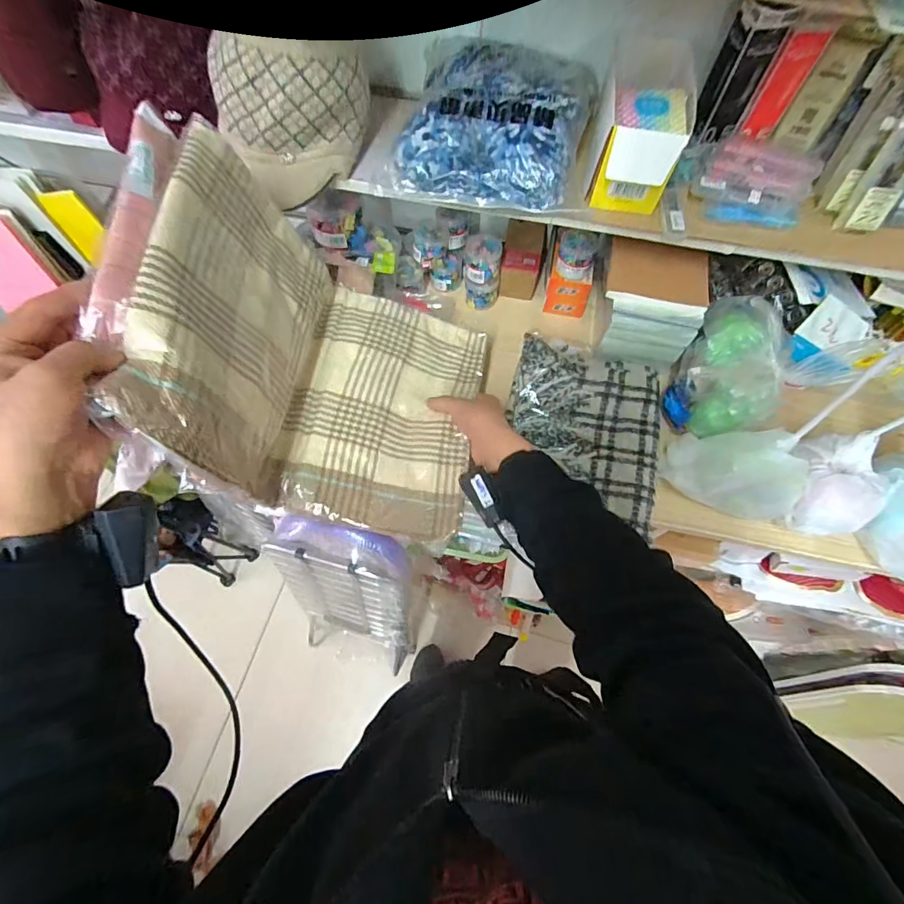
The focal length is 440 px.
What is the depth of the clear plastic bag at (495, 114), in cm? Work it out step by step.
Edges: (399, 136), (566, 186)
True size ~ 22.5 cm
Apparent size = sqrt((566 - 399)**2 + (186 - 136)**2) = 174 px
Distance from the camera = focal length * true size / apparent size = 440 * 22.5 / 174 = 56.9 cm
